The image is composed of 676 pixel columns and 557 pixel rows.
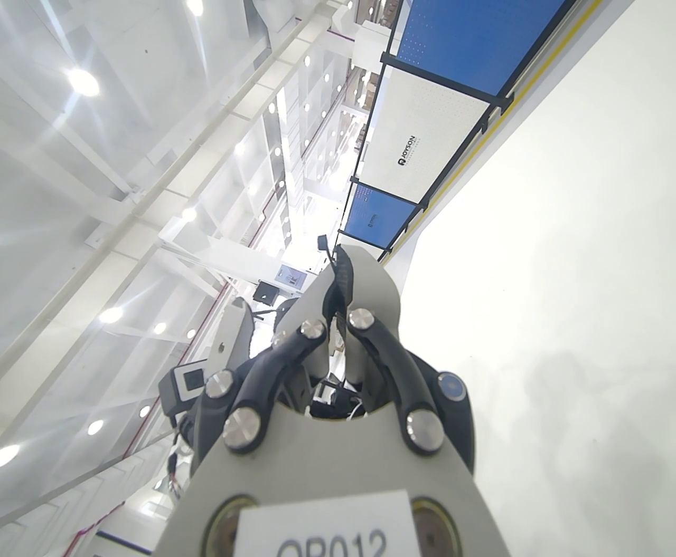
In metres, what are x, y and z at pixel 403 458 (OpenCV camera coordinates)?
(0.018, 0.055, 0.067)

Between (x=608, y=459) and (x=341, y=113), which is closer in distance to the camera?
(x=608, y=459)

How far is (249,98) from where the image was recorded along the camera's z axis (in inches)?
218.61

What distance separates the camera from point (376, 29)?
6128 mm

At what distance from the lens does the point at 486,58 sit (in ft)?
5.812

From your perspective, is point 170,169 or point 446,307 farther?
point 170,169

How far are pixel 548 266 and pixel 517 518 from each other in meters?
0.210

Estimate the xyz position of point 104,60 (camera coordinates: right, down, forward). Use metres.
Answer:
(-3.684, -3.191, 3.600)

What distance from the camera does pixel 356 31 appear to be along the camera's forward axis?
6718 millimetres

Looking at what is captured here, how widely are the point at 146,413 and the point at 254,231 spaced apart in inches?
232.03

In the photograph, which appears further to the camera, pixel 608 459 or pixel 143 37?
pixel 143 37

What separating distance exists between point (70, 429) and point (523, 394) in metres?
7.661

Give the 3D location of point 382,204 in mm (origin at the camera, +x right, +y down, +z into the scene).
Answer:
(592, -867, 3350)

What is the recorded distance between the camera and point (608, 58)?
0.258 meters

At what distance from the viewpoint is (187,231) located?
4.621 m

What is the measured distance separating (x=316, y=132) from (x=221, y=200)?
377.5cm

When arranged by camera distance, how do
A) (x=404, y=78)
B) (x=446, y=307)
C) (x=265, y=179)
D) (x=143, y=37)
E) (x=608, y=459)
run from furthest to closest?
1. (x=265, y=179)
2. (x=143, y=37)
3. (x=404, y=78)
4. (x=446, y=307)
5. (x=608, y=459)

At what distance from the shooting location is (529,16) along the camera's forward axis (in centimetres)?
153.2

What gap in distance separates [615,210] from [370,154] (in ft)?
9.500

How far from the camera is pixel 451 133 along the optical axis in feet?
7.471

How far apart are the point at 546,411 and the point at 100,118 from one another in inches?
236.90

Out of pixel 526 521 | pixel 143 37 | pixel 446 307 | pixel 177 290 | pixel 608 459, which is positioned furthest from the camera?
pixel 177 290

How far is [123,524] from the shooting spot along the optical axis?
17.178 ft
